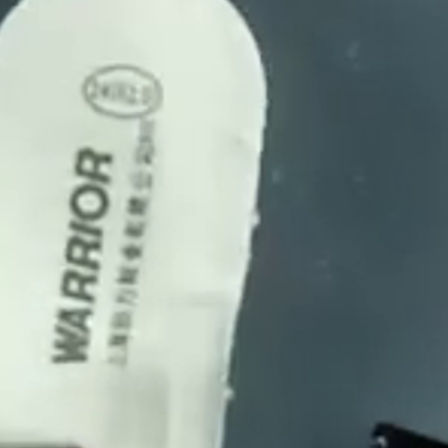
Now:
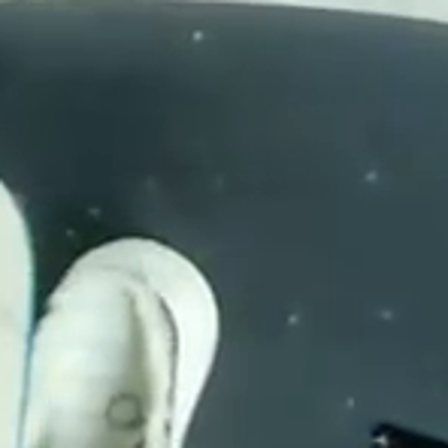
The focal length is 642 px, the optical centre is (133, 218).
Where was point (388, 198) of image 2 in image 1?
[363, 62]
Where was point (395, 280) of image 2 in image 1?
[365, 136]
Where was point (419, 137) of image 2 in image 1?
[391, 10]
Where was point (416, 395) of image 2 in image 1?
[379, 242]
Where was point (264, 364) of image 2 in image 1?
hidden
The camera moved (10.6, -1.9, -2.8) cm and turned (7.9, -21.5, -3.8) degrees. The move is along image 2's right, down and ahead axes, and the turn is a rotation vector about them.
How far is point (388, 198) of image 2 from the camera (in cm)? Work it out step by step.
In image 1: (363, 62)
Lens distortion: too large to triangulate
Depth ≈ 26.7 cm
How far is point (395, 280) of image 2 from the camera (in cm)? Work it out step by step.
In image 1: (365, 136)
Lens distortion: too large to triangulate
Depth ≈ 27.5 cm
